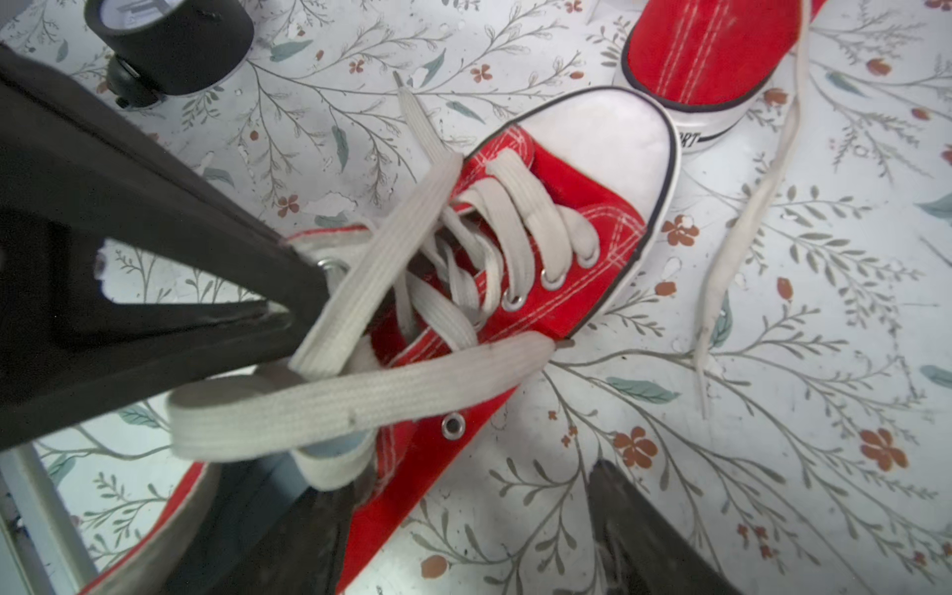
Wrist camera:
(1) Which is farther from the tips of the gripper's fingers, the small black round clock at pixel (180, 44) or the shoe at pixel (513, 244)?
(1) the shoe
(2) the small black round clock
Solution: (2) the small black round clock
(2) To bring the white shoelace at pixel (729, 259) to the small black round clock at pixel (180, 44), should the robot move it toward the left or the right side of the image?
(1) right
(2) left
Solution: (2) left
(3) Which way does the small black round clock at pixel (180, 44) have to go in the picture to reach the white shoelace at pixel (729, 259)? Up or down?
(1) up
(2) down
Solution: (2) down
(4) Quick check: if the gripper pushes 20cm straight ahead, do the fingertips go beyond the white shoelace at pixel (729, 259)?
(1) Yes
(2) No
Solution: (1) Yes
